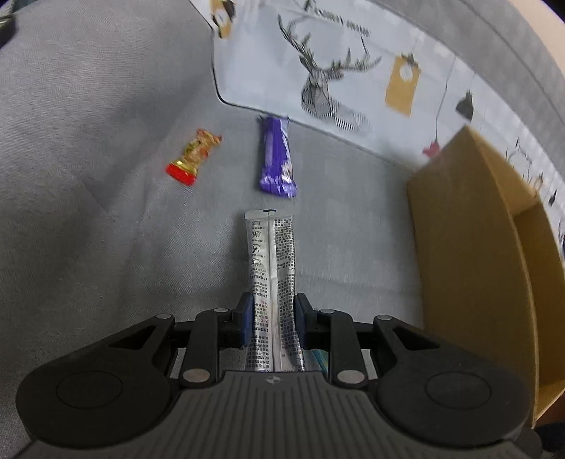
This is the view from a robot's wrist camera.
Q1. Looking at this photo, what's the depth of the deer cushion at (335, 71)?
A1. 37.2 centimetres.

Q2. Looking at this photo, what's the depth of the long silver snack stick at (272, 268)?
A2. 15.4 centimetres.

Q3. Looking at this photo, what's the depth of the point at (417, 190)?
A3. 32.8 centimetres.

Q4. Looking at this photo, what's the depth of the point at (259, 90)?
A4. 33.3 centimetres.

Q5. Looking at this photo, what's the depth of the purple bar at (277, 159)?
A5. 26.0 centimetres.

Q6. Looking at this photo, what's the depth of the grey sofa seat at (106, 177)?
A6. 13.3 centimetres.

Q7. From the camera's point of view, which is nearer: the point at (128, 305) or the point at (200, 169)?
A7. The point at (128, 305).

